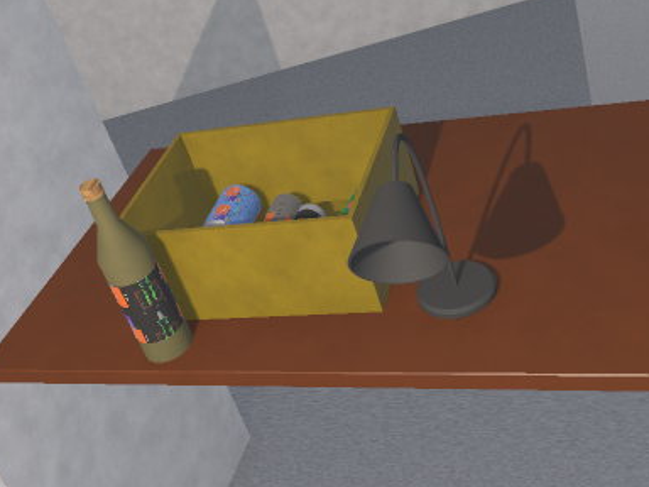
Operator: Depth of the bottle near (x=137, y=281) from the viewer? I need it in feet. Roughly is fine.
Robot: 4 feet
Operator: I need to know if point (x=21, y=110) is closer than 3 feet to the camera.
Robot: No
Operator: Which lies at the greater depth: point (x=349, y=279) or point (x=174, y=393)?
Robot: Point (x=174, y=393)
